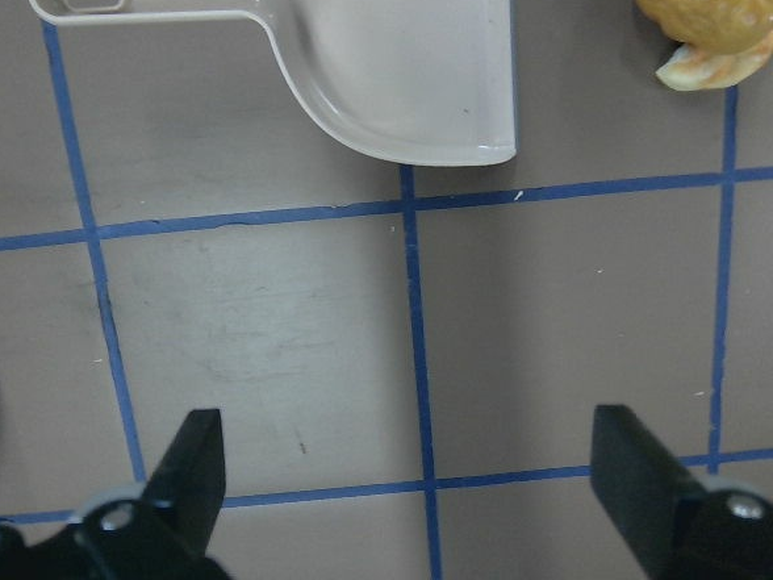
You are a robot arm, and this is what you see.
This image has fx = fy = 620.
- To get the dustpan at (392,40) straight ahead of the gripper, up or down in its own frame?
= up
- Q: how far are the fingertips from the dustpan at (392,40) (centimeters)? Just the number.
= 33.3
